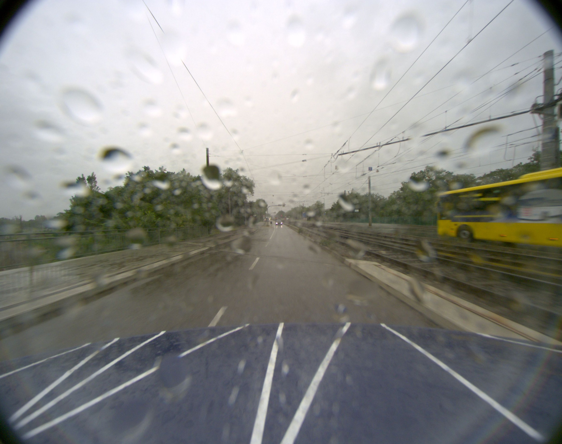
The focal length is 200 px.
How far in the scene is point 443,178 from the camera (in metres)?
46.8

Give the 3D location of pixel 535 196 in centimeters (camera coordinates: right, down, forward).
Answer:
(1005, -109, 784)

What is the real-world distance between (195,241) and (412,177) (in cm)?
5563

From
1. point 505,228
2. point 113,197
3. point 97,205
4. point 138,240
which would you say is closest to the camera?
point 505,228

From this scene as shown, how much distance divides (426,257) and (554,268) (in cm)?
307

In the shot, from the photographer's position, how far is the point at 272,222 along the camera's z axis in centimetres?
5522

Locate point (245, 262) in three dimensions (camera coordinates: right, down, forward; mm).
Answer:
(-1555, 1630, 8427)

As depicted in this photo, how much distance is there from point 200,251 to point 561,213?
1519 cm

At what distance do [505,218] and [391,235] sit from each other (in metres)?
8.01

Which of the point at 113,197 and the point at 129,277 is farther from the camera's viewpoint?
the point at 113,197

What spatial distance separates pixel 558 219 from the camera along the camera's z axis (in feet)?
23.7

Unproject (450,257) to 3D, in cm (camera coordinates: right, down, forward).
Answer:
(660, 131, 775)

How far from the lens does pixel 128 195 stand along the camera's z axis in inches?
902

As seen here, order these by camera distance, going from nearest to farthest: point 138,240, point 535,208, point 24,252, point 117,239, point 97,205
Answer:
point 24,252 < point 535,208 < point 117,239 < point 138,240 < point 97,205

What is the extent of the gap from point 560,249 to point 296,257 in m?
9.73

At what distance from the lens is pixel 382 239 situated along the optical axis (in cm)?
1514

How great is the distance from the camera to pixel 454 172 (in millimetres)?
48062

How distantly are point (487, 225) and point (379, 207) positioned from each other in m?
56.1

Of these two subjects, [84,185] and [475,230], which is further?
[84,185]

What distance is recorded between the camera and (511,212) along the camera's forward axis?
8703mm

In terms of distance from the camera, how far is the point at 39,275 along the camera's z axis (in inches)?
251

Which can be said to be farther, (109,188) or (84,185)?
(84,185)

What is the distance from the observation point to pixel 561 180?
7.18 meters
